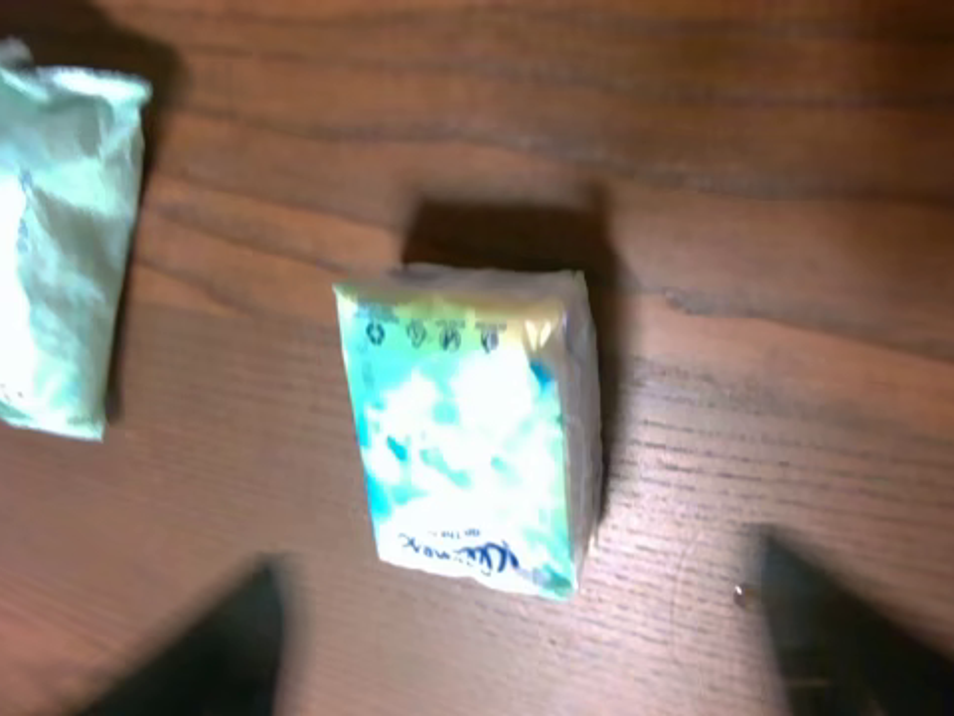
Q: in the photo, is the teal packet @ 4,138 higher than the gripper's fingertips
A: Yes
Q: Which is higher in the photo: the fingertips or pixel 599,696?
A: The fingertips
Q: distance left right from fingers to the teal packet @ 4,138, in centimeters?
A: Left 11.7 cm
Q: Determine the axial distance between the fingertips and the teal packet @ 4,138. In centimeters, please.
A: 8.4 cm
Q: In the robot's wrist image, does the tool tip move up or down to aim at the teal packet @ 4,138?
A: Up
